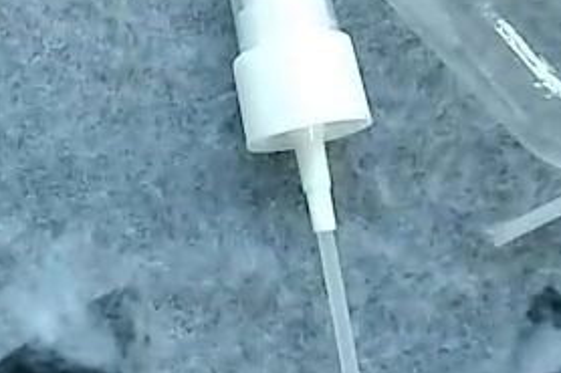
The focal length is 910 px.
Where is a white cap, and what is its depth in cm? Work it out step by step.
Location: (299, 85)
Opposite edges: (237, 80), (356, 58)
Size in the image = sqrt((356 - 237)^2 + (80 - 58)^2) = 121 px
Actual size: about 2.2 cm
Distance from the camera = focal length * actual size / size in the image = 910 * 2.2 / 121 = 16.5 cm
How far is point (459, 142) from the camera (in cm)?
17.3
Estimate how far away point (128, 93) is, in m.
0.18
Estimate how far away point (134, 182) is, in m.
0.18
